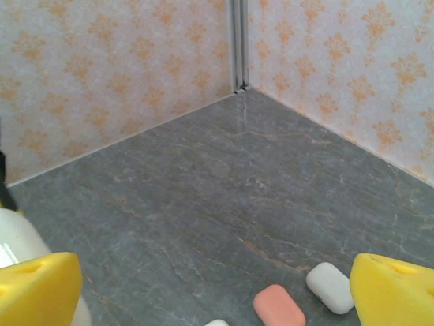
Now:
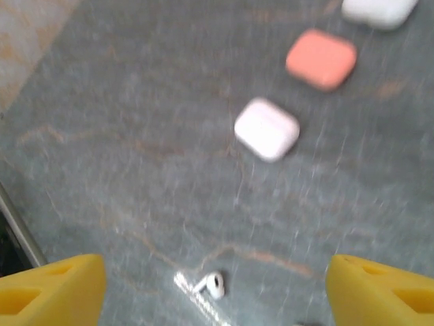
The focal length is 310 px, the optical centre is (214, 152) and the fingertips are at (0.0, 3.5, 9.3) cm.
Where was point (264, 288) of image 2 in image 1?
out of view
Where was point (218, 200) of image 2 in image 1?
out of view
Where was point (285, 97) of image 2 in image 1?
out of view
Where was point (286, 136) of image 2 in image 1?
out of view
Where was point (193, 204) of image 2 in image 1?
out of view
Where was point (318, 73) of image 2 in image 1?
[275, 323]
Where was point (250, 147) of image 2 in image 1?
out of view
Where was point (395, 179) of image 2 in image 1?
out of view
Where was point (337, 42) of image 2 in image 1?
[295, 306]
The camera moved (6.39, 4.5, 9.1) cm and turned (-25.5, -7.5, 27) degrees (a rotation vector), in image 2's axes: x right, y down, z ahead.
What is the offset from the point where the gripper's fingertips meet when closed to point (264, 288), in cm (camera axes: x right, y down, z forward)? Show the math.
Match in image 1: out of view, so can't triangulate
Estimated depth ≈ 25.6 cm
Right of the camera ≈ 4.2 cm
Down from the camera ≈ 11.4 cm
Offset = (right, down, depth) − fingertips = (4.2, 11.4, 25.6) − (0.0, 3.5, 9.3) = (4.2, 7.9, 16.3) cm
Is that point where the fingertips would close? no
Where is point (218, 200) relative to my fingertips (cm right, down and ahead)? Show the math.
Match in image 1: out of view, so can't triangulate
Estimated depth ≈ 30.2 cm
Right of the camera = (x − centre x) × depth / focal length = (218 − 214) × 30.2 / 310 = 0.4 cm
Down from the camera = (y − centre y) × depth / focal length = (200 − 152) × 30.2 / 310 = 4.7 cm
Offset = (right, down, depth) − fingertips = (0.4, 4.7, 30.2) − (0.0, 3.5, 9.3) = (0.4, 1.2, 20.9) cm
Is that point where the fingertips would close? no
